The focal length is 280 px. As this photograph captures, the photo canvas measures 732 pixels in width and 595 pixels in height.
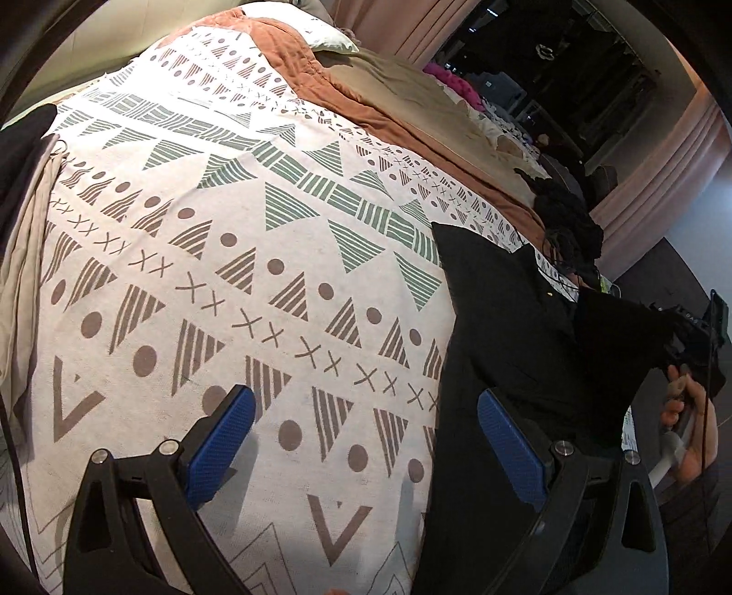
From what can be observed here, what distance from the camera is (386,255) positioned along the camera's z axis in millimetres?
317

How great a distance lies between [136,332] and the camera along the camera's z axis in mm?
127

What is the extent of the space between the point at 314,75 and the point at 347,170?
0.435m

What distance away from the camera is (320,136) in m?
0.390

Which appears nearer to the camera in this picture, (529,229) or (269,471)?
(269,471)

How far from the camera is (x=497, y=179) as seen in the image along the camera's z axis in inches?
29.59

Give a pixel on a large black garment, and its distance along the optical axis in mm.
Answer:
(503, 348), 303 mm

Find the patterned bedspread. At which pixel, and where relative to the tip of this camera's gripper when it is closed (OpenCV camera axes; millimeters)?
(275,256), offset (-75, -80, 97)

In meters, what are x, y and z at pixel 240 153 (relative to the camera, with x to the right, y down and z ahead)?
(-0.147, -0.186, 0.275)

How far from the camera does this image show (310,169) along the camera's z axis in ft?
1.124

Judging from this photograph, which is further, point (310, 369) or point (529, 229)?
point (529, 229)

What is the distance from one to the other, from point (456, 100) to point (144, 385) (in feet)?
5.355

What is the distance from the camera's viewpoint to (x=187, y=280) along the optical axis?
0.542ft

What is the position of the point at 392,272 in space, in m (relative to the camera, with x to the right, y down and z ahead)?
(0.030, -0.041, 0.302)

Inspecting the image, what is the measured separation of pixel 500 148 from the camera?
3.983ft

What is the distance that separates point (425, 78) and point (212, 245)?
137.1 centimetres

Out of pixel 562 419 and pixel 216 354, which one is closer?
pixel 216 354

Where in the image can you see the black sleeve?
(618,348)

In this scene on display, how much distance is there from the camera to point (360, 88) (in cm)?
61.7

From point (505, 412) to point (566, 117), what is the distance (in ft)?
8.353
